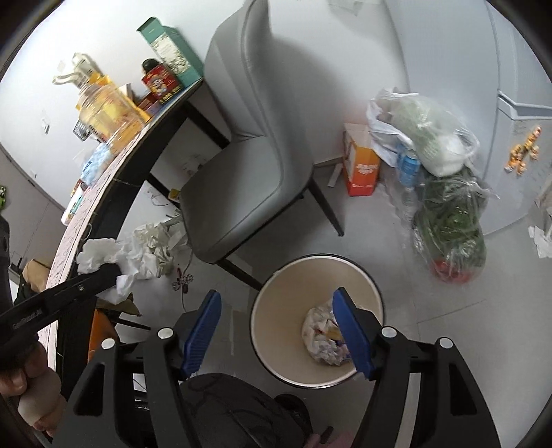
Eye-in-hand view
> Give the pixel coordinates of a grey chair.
(248,155)
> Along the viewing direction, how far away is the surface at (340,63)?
56.6 cm.
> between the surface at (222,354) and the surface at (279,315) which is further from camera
The surface at (222,354).
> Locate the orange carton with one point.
(361,165)
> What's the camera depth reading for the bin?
43.0 cm.
